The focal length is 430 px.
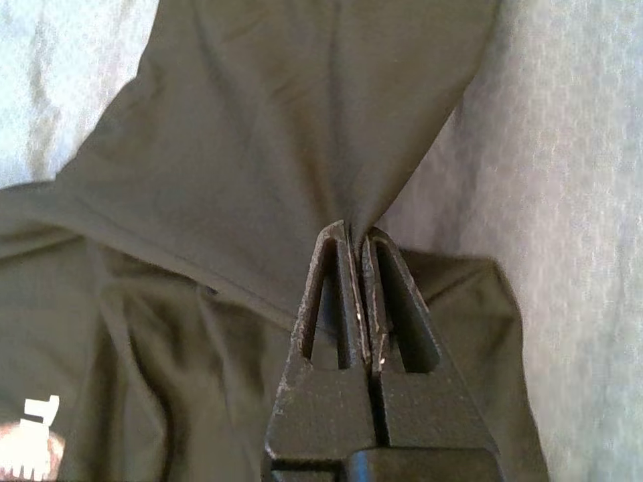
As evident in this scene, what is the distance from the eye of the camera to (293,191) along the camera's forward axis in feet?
0.551

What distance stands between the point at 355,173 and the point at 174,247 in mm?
83

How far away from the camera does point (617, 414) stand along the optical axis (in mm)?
157

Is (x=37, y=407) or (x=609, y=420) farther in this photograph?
(x=37, y=407)

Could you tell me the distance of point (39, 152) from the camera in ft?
0.864

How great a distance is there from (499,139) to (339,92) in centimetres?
7.2

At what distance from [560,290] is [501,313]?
25mm

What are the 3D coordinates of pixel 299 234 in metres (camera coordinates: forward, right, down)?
(0.168, -0.009, -0.002)

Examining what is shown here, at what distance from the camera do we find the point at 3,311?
0.230 metres

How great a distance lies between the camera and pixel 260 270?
17.1 centimetres

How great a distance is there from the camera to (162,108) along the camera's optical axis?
8.11 inches

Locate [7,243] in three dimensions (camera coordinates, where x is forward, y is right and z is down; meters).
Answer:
(0.222, -0.166, 0.001)

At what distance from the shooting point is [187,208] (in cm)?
18.9

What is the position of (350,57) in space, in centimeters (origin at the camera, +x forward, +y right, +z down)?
(17.6, 1.2, -7.5)

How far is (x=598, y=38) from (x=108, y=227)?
226 millimetres

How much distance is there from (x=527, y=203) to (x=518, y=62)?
0.063m

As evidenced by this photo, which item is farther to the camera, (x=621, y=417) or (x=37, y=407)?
(x=37, y=407)

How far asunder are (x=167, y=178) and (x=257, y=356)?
0.090 meters

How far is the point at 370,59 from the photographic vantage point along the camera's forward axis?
17.3 cm

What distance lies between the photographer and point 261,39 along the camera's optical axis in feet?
0.635
